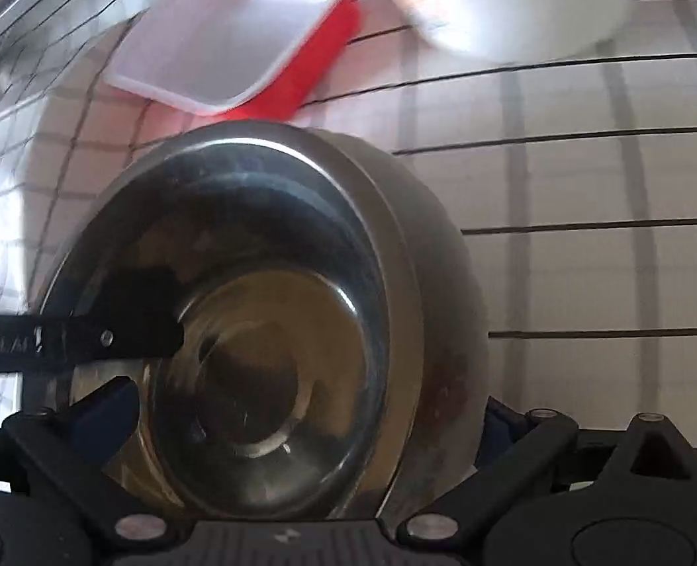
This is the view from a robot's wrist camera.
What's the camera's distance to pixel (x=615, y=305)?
That's 0.151 m.
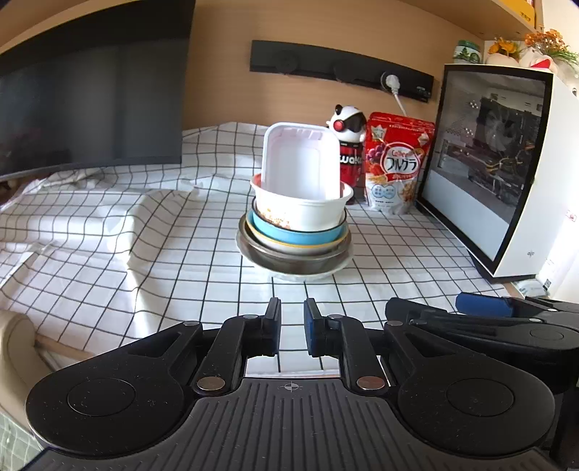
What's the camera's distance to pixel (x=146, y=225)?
That's 0.445 m.
